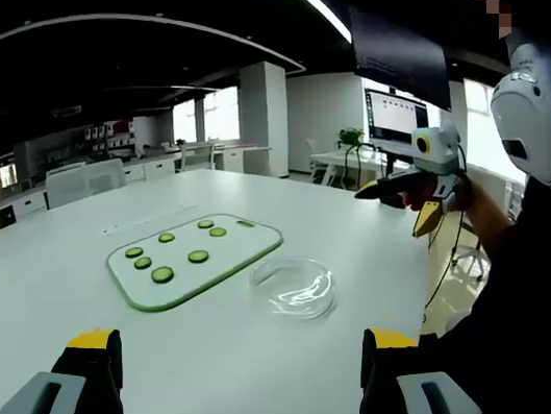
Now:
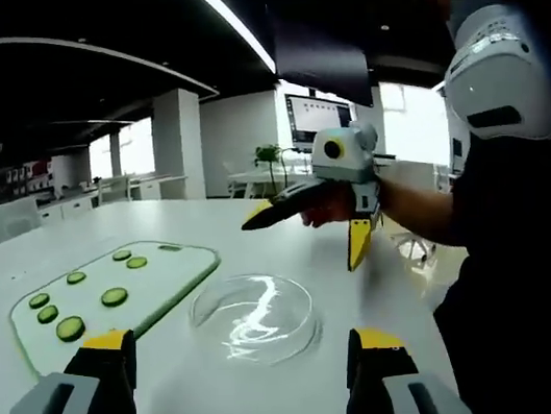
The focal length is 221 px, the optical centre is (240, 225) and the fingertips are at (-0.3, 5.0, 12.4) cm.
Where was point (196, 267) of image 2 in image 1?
[264, 243]
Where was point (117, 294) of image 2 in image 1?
[200, 255]
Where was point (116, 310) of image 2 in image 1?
[199, 266]
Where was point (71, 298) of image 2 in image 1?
[162, 253]
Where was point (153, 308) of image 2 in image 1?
[227, 268]
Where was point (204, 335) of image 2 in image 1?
[258, 292]
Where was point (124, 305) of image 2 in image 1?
[205, 263]
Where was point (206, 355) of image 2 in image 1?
[257, 307]
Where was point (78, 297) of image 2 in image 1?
[169, 253]
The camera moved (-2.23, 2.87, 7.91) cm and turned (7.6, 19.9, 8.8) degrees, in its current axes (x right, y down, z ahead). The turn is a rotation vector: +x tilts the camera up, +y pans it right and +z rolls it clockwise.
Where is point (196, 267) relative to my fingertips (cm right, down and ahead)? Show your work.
Match in image 1: (264, 243)
Lens distortion: small
Corrected for the turn = (264, 243) rotated by (-7.6, -19.9, -8.8) degrees = (191, 276)
Disparity in y = 276 - 267 = 9 px, too small to triangulate
Depth by eye ~ 28.3 cm
Right of the camera ~ -5.8 cm
Down from the camera ~ 5.5 cm
Offset = (right, down, depth) - fingertips = (-5.8, 5.5, 28.3) - (-0.3, 5.0, 12.4) = (-5.5, 0.5, 15.9) cm
Is that point where the fingertips would close? no
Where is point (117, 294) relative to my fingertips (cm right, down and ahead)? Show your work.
Match in image 1: (200, 255)
Lens distortion: too large to triangulate
Depth by eye ~ 20.9 cm
Right of the camera ~ -13.7 cm
Down from the camera ~ 7.7 cm
Offset = (right, down, depth) - fingertips = (-13.7, 7.7, 20.9) - (-0.3, 5.0, 12.4) = (-13.4, 2.7, 8.5) cm
Is that point where the fingertips would close? no
